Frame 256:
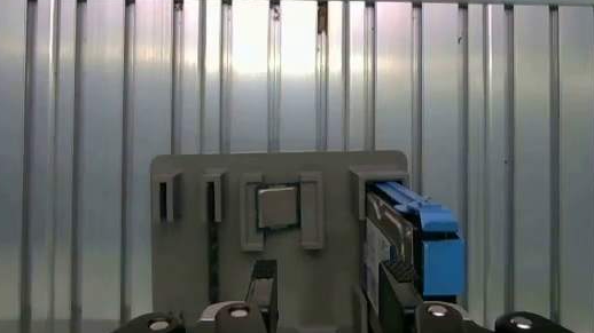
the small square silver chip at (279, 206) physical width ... 3.2 cm
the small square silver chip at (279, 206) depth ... 35.8 cm
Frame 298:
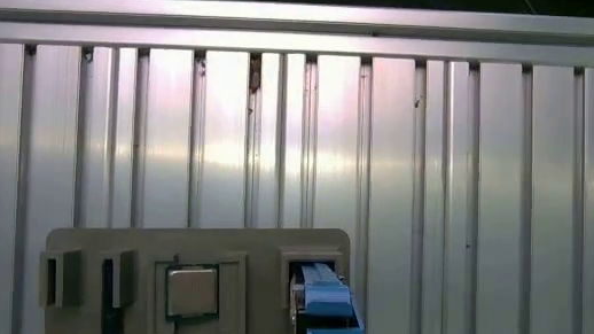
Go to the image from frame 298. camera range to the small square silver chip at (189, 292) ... 30.1 cm
